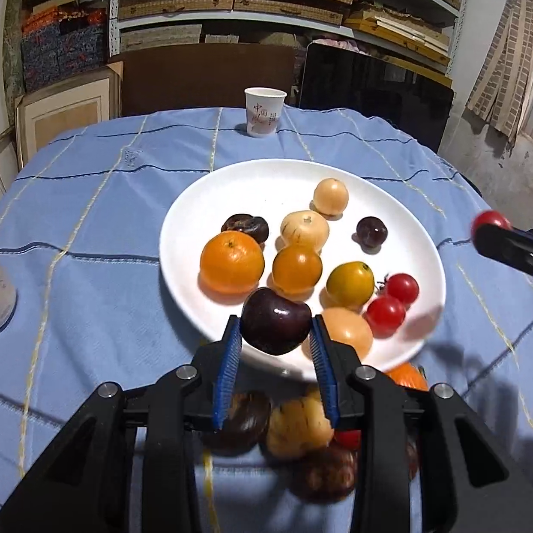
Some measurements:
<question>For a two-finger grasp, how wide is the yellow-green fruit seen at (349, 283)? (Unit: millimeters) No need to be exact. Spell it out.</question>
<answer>thirty-five millimetres</answer>
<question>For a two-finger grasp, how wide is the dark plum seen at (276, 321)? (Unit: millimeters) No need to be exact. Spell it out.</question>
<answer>thirty-one millimetres</answer>
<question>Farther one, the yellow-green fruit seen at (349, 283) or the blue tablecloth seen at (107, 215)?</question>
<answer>the blue tablecloth</answer>
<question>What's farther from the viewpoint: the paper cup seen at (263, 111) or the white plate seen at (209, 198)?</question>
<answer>the paper cup</answer>
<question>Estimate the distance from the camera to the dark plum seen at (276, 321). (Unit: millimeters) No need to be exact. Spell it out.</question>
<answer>one hundred nine millimetres</answer>
